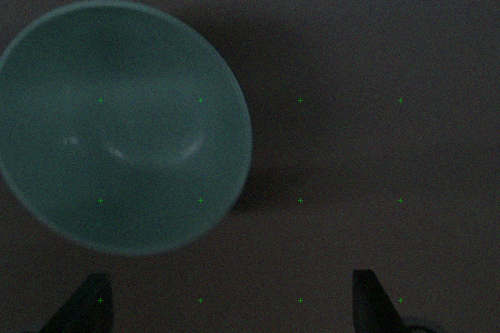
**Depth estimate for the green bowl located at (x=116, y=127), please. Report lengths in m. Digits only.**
0.258

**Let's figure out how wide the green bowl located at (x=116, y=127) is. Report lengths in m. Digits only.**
0.140

